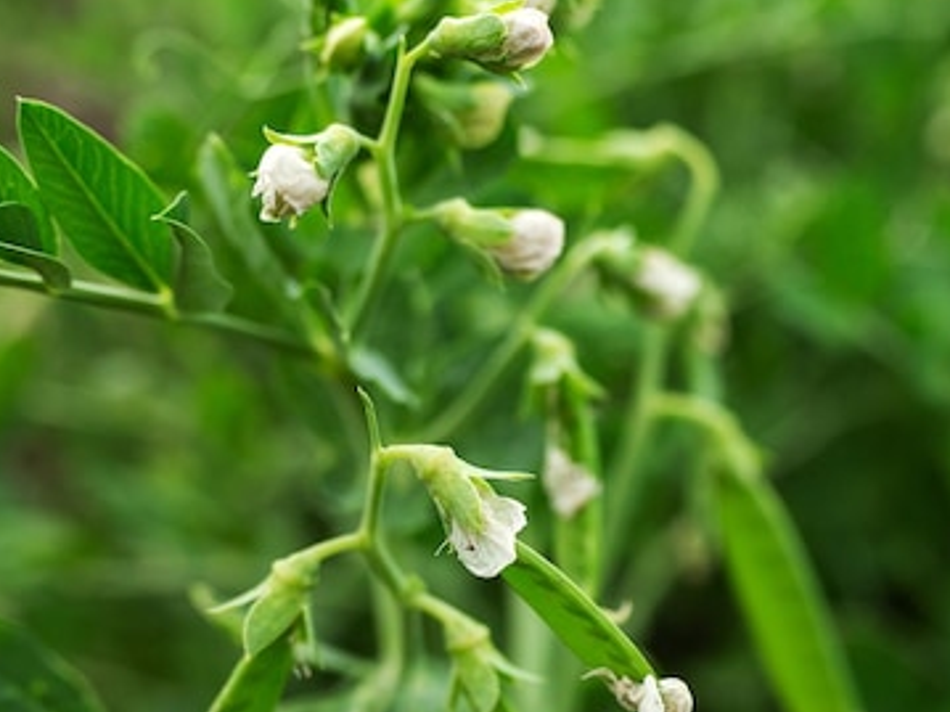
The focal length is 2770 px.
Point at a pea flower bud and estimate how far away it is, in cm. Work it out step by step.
Pixel: (467, 506)
Edges: (419, 445), (512, 562)
Size in the image = √((512 − 419)² + (562 − 445)²) = 149 px
Physical size ≈ 1.7 cm
Depth = focal length × physical size / size in the image = 2770 × 1.7 / 149 = 31.6 cm
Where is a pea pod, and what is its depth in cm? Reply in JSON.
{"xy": [792, 620], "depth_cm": 45.6}
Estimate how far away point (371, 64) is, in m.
0.367
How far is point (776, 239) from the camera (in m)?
0.579
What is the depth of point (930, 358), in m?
0.565
